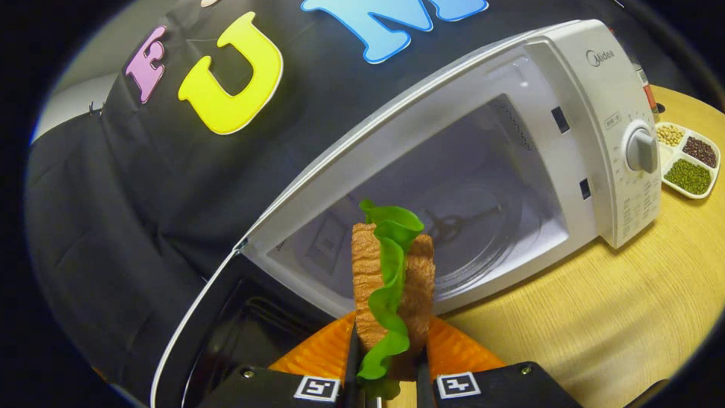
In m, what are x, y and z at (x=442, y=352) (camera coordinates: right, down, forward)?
(0.034, 0.075, 0.085)

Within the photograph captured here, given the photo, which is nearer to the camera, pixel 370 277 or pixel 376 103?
pixel 370 277

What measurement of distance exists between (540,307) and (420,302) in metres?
0.160

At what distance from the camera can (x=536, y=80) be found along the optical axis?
0.345 ft

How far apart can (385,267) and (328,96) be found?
1.481 ft

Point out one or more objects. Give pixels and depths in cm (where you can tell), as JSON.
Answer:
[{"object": "sandwich", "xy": [393, 283], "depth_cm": 10.0}, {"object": "microwave", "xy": [502, 159]}]

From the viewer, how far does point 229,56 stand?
0.424 metres

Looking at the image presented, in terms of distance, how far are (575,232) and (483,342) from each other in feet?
0.492

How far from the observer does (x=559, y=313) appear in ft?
0.472

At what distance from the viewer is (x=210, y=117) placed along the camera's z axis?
1.614 ft

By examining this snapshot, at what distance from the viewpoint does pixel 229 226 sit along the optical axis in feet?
2.061

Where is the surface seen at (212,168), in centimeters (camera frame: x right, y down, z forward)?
(-40.0, -10.9, 55.4)

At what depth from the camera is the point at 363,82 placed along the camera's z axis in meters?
0.429

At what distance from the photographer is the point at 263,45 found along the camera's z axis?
0.403 m

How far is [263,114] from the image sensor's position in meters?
0.479

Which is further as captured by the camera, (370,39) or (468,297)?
(370,39)

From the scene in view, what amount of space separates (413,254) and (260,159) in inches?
19.97

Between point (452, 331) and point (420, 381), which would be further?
point (452, 331)
